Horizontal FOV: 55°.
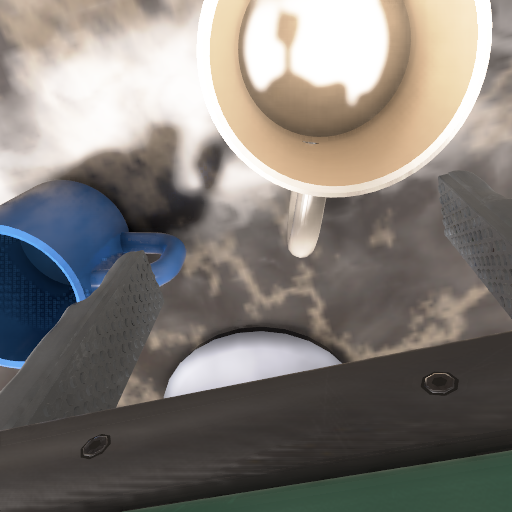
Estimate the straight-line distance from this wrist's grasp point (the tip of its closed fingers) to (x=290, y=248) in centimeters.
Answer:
1.4

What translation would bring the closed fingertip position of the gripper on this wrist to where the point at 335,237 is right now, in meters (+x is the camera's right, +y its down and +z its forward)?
(0.030, -0.005, 0.083)

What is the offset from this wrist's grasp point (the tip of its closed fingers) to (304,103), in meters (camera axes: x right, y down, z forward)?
(0.010, -0.068, 0.049)

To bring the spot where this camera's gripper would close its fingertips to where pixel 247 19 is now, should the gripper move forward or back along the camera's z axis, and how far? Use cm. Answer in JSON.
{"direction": "forward", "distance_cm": 3.5}

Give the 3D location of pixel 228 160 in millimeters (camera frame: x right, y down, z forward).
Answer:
(-14, -49, 254)

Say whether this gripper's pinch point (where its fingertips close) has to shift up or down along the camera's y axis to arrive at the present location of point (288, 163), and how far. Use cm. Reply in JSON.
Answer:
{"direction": "up", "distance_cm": 3.0}

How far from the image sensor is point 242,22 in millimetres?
221

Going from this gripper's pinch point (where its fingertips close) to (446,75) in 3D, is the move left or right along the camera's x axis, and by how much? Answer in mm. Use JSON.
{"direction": "right", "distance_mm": 54}

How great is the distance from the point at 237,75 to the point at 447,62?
88mm

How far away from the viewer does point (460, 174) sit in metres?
0.164

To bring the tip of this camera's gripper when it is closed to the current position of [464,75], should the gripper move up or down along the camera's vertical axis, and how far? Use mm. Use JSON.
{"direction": "up", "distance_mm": 53}

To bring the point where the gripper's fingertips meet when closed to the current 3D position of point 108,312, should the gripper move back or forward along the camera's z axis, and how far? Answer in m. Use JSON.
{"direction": "back", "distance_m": 0.036}

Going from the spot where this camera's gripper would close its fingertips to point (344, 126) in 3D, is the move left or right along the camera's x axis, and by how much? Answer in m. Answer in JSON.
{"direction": "right", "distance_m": 0.030}

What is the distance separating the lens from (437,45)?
0.185 metres

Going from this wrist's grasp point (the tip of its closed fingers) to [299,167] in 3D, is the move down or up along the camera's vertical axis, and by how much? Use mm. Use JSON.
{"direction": "up", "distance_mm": 28}

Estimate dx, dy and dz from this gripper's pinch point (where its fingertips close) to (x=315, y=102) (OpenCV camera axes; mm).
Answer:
(15, -68, 48)

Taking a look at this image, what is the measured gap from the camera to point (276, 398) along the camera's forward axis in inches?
2.83

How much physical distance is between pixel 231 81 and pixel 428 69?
7.8cm

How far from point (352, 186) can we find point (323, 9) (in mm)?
98

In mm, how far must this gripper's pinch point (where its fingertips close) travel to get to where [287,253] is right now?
88
